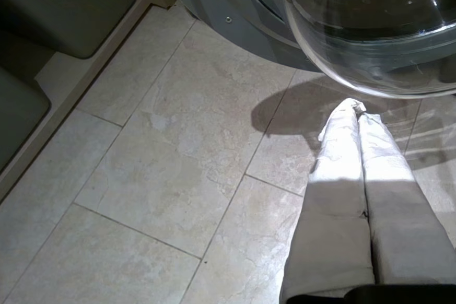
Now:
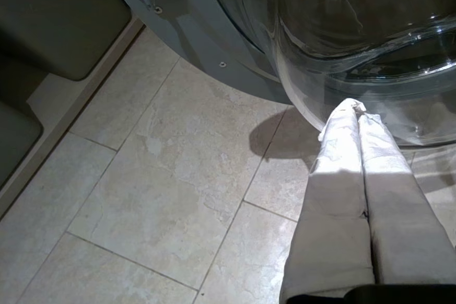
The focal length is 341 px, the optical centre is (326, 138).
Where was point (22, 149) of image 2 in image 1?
[31, 122]
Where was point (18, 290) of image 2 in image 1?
[28, 257]
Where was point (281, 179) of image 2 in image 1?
[282, 154]
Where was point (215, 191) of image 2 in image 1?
[218, 165]
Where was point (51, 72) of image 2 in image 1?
[59, 50]
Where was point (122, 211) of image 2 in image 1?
[127, 184]
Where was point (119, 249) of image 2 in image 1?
[125, 219]
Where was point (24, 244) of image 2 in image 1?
[33, 214]
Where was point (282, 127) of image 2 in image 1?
[284, 104]
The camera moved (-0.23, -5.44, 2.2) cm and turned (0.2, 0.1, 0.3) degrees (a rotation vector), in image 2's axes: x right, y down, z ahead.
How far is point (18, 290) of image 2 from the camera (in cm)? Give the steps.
Same point in image 1: (28, 257)
Lens distortion: small
Corrected for the turn = (28, 257) rotated by (-0.2, -0.1, -0.3) degrees = (27, 260)
Disparity in y = 260 - 290 = -30 px
Pixels from centre = 260 - 138 = 122 px
Depth = (focal length × move down - pixels from centre × move ahead) / disparity = (341 × (-5.44) - 122 × 2.2) / (-30) = (-1855.04 - 268.4) / (-30) = -2123.44 / (-30) = 70.8 cm
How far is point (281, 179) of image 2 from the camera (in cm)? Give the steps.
Same point in image 1: (282, 154)
Lens distortion: small
Corrected for the turn = (282, 154) rotated by (-0.2, -0.1, -0.3) degrees = (281, 155)
Disparity in y = 155 - 179 = -24 px
Pixels from centre = 155 - 138 = 17 px
Depth = (focal length × move down - pixels from centre × move ahead) / disparity = (341 × (-5.44) - 17 × 2.2) / (-24) = (-1855.04 - 37.4) / (-24) = -1892.44 / (-24) = 78.9 cm
